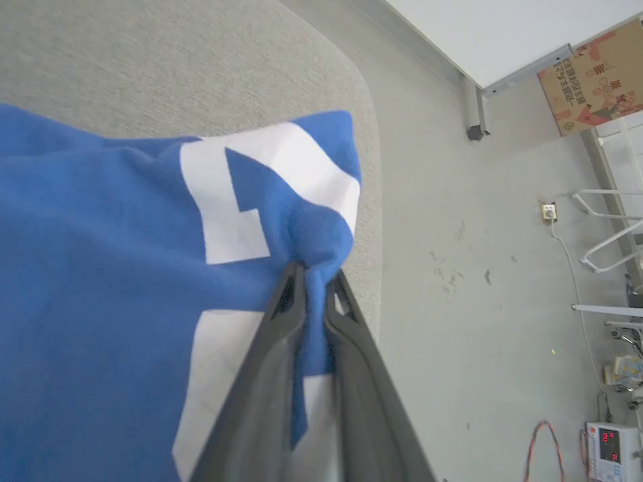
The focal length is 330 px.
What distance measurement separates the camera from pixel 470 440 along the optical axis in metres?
0.96

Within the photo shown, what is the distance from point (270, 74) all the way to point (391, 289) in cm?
68.1

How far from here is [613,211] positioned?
91.91 inches

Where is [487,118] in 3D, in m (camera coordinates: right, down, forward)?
(0.591, -0.440, 1.211)

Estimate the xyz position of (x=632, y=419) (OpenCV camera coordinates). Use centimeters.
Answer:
(176.9, 101.5, 189.9)

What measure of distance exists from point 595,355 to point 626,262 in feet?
3.72

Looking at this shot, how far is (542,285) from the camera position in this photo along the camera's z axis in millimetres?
1455

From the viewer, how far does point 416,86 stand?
1.08 meters

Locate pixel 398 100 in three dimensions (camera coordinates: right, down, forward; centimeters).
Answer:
(22.8, -42.0, 100.1)

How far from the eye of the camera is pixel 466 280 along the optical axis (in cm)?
108.6

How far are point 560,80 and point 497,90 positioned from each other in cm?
110.3

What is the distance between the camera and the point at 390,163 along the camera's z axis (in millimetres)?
925

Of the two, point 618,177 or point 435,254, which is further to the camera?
point 618,177

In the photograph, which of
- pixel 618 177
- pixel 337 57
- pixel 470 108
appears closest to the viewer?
pixel 337 57

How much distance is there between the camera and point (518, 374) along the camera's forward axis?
119.4 cm

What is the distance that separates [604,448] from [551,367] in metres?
0.47

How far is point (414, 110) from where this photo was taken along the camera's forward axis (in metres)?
1.05

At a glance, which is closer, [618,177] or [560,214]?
[560,214]

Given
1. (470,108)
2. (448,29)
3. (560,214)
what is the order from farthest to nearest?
(560,214) > (470,108) > (448,29)

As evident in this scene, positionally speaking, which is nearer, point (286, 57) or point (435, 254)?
point (286, 57)

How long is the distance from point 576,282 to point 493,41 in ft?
4.38

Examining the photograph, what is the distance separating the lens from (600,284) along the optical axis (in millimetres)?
1976

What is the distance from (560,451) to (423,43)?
161.9cm
